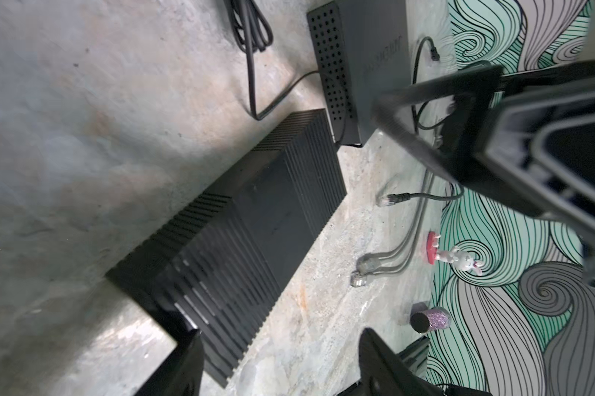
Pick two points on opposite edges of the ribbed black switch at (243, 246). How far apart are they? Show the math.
Actual size ≈ 13.8 cm
Endpoints: (165, 330), (335, 150)
Apparent size = sqrt((335 - 165)^2 + (330 - 150)^2) = 248 px
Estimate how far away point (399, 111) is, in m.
0.140
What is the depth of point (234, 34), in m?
0.135
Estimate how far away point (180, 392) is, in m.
0.071
